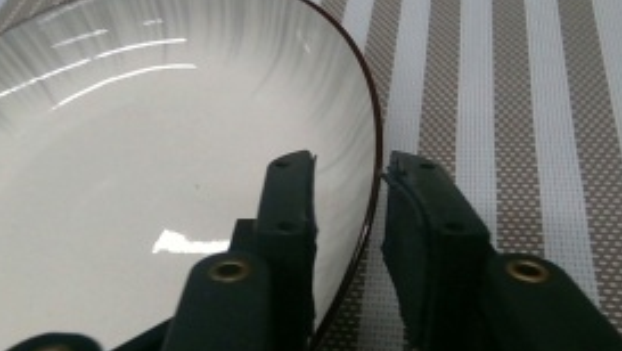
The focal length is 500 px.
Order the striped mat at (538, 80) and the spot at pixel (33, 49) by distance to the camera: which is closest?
the striped mat at (538, 80)
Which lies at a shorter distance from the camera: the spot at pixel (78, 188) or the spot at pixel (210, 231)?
the spot at pixel (210, 231)
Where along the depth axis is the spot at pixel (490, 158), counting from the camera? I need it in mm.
146 millimetres
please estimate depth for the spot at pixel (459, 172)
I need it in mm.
145 millimetres
